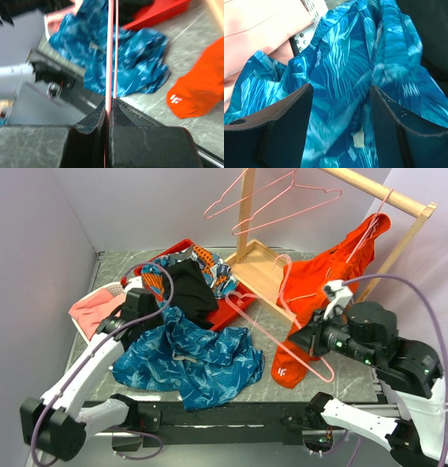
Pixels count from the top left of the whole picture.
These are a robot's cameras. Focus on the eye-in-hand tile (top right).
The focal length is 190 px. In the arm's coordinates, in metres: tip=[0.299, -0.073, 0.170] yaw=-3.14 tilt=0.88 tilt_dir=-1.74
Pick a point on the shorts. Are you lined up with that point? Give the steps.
Shorts: at (354, 60)
Going straight down, the gripper lands at: (332, 82)
Error right in the image: about 0.022 m
Error up in the image: about 0.023 m
Image right, in the arm's axes = (cos(yaw), sin(yaw)) = (cos(-3.14), sin(-3.14)) = (-1.000, -0.002)
Image up, in the arm's axes = (-sin(yaw), cos(yaw)) = (0.002, -1.000)
Move = error right * image right + error up * image up = 0.022 * (-1.000, -0.002) + 0.023 * (0.002, -1.000) = (-0.022, -0.023) m
Target = tip + move = (0.299, -0.073) + (-0.022, -0.023) = (0.277, -0.096) m
Distance to move = sqrt((-0.022)^2 + (-0.023)^2) = 0.032 m
Lined up (within 0.02 m)? 0.032 >= 0.02, so no
